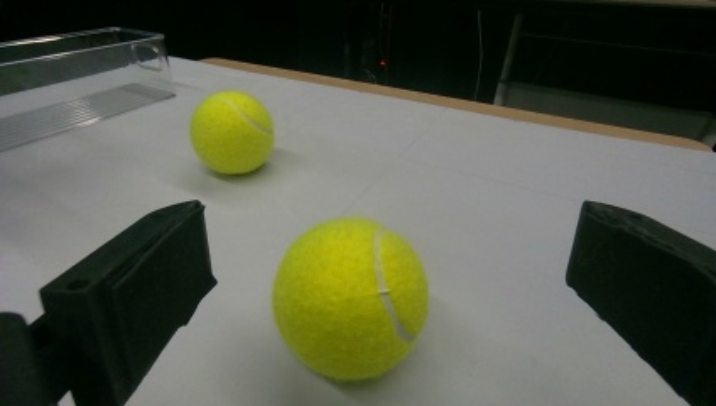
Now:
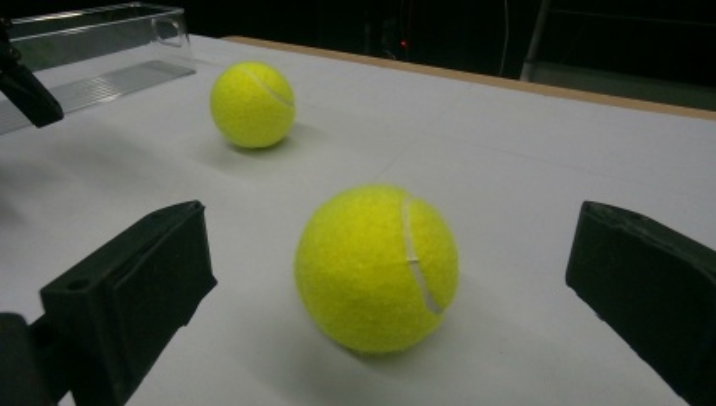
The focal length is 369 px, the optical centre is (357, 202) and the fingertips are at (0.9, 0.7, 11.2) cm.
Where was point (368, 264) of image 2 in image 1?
[342, 297]
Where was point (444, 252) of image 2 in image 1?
[414, 283]
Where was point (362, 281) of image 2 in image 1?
[335, 313]
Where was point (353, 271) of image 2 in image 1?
[328, 303]
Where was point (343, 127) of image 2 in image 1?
[322, 153]
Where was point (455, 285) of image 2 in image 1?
[425, 313]
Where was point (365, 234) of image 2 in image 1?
[339, 267]
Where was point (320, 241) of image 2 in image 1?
[296, 274]
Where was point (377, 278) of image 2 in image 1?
[350, 310]
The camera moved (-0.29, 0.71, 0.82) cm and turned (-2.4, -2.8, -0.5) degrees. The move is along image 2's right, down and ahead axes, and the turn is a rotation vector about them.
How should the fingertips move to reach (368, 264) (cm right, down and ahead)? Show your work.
In image 1: (342, 297)
Lens distortion: small
Without the rotation = (342, 297) rotated by (2.4, 2.8, 0.5) degrees = (359, 281)
Parallax in y = 281 - 264 = 17 px
Pixels from centre = 281 - 202 = 79 px
Depth = (focal length * move down - pixels from centre * move ahead) / parallax = (369 * 0.71 - 79 * 0.82) / 17 = (261.99 - 64.78) / 17 = 197.21 / 17 = 11.6 cm
Right of the camera = (x - centre x) * depth / focal length = (368 - 357) * 11.6 / 369 = 0.3 cm
Down from the camera = (y - centre y) * depth / focal length = (264 - 202) * 11.6 / 369 = 1.9 cm
Offset = (right, down, depth) - fingertips = (0.3, 1.9, 11.6) - (0.9, 0.7, 11.2) = (-0.6, 1.2, 0.4) cm
If I closed now, would that point be between the fingertips? maybe
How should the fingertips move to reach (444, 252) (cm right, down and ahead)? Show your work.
In image 1: (414, 283)
Lens distortion: small
Without the rotation = (414, 283) rotated by (2.4, 2.8, 0.5) degrees = (431, 268)
Parallax in y = 268 - 252 = 16 px
Pixels from centre = 268 - 202 = 66 px
Depth = (focal length * move down - pixels from centre * move ahead) / parallax = (369 * 0.71 - 66 * 0.82) / 16 = (261.99 - 54.12) / 16 = 207.87 / 16 = 13.0 cm
Right of the camera = (x - centre x) * depth / focal length = (444 - 357) * 13.0 / 369 = 3.1 cm
Down from the camera = (y - centre y) * depth / focal length = (252 - 202) * 13.0 / 369 = 1.8 cm
Offset = (right, down, depth) - fingertips = (3.1, 1.8, 13.0) - (0.9, 0.7, 11.2) = (2.2, 1.1, 1.8) cm
If I closed now, would that point be between the fingertips? maybe
